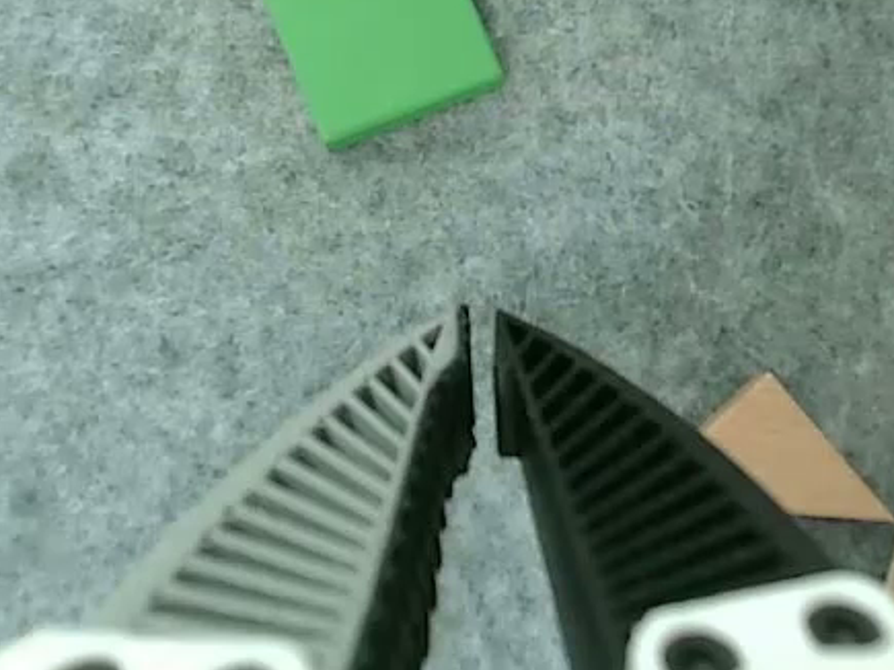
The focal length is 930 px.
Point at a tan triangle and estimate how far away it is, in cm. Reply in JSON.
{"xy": [790, 455], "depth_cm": 16.7}
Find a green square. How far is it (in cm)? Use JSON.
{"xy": [379, 25], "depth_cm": 17.2}
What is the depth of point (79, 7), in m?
0.180
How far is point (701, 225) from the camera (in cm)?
17.7
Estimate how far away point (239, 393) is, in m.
0.168
